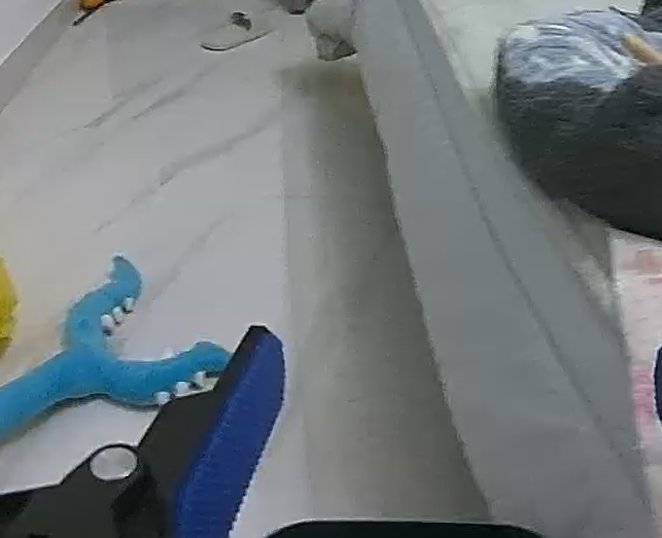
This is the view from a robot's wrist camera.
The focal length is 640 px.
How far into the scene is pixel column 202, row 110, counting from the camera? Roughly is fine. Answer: I'd estimate 1.37 metres.
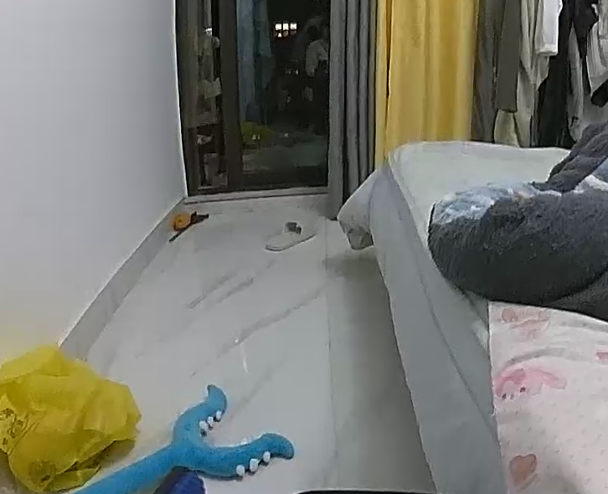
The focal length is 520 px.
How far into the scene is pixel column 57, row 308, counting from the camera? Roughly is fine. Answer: I'd estimate 1.24 metres.
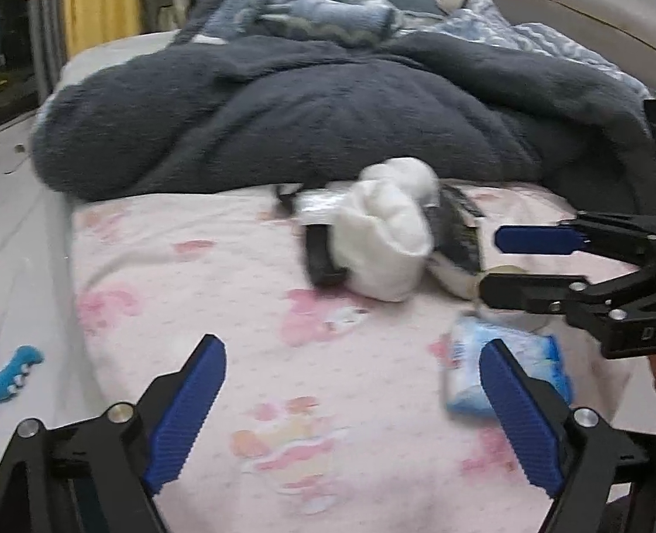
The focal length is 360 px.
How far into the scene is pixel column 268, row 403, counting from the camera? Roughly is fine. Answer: I'd estimate 0.17 metres.
